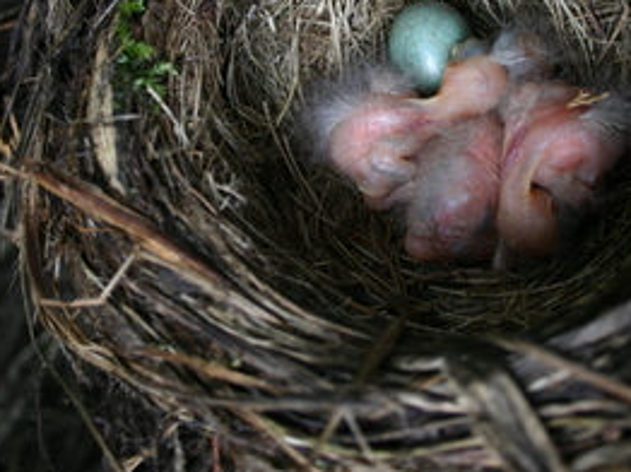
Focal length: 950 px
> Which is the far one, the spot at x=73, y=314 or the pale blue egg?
the pale blue egg
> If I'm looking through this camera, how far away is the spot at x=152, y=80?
22.7cm
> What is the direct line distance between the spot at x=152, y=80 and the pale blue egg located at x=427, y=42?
8.3cm
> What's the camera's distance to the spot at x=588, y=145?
24.6cm
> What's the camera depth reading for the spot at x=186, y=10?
23.9cm
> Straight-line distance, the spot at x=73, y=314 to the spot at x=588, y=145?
13.1cm
